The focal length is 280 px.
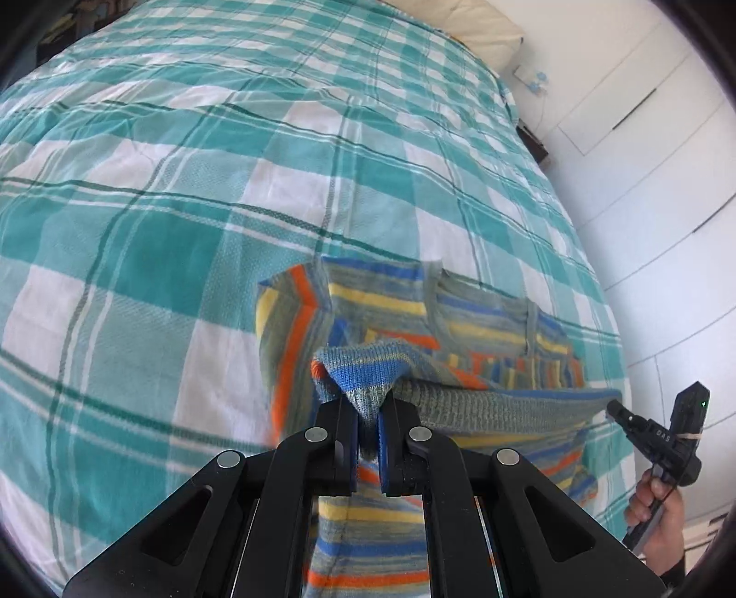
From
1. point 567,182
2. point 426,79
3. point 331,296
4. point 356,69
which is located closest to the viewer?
point 331,296

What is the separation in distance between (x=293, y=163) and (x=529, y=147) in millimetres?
1543

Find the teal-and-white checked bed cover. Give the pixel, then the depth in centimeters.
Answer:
[184,193], 18.9 centimeters

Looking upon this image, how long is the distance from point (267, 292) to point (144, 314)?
90 millimetres

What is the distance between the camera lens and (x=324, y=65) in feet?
1.557

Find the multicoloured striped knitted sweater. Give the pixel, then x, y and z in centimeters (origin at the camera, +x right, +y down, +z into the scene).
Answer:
(460,318), at (9.1, 1.2, 25.7)

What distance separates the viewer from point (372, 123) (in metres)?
0.377

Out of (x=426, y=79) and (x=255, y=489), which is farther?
(x=426, y=79)

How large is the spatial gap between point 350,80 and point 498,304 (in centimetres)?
54.5

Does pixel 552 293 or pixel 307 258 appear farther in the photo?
pixel 552 293

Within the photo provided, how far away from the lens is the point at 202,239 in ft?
0.596

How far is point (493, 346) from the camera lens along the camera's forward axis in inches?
10.26

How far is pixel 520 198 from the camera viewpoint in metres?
0.503

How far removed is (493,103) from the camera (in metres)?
0.871

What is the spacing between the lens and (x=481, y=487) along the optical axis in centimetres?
6.3

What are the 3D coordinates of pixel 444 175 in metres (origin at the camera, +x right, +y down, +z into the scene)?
(0.118, -0.192, 0.377)

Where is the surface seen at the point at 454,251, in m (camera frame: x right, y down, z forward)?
(0.098, -0.058, 0.295)

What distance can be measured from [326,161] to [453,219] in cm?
16.6

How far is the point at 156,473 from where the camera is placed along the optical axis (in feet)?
0.364
